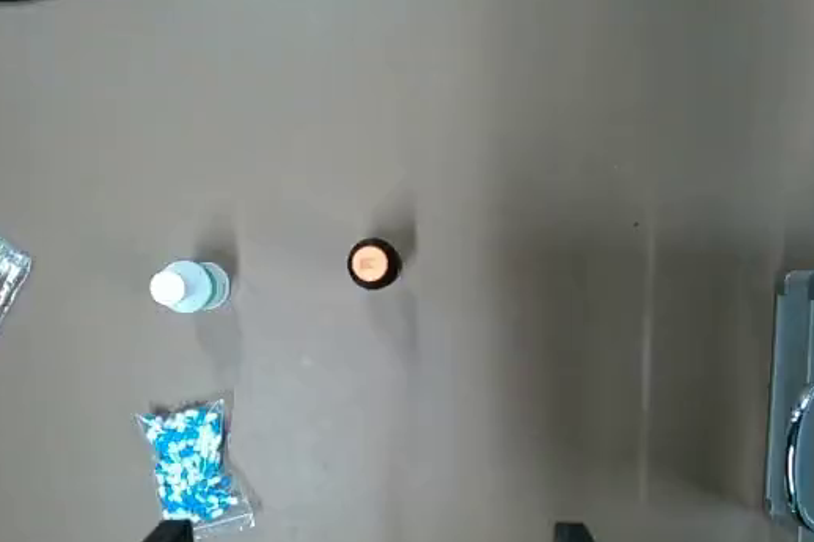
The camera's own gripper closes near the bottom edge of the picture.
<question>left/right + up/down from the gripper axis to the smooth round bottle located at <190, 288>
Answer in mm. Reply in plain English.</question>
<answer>To center the smooth round bottle located at <190, 288> on the tool axis, the gripper moves 187 mm to the left and 43 mm up.</answer>
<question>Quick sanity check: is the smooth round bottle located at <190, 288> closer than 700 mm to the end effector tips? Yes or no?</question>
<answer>yes</answer>
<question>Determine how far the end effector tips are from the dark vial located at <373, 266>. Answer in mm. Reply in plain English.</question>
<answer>From the end effector fingertips to the dark vial located at <373, 266> it is 371 mm.</answer>
